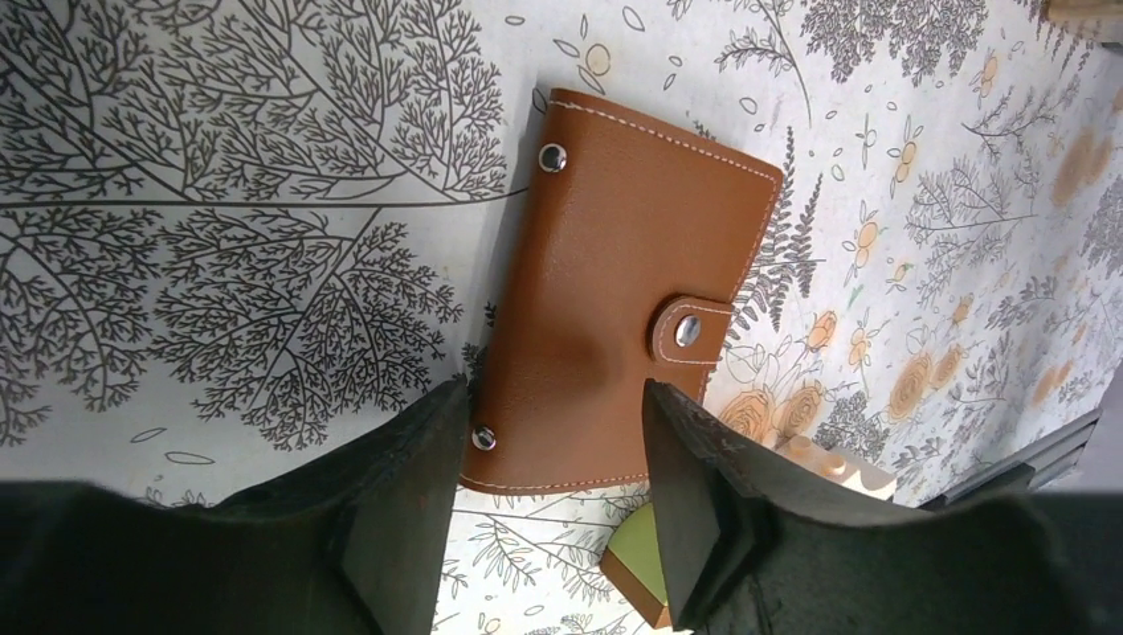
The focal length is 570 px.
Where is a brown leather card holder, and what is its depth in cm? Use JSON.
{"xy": [649, 199], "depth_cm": 14.5}
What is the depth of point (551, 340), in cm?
14.5
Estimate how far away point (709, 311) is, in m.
0.170
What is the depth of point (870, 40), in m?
0.195
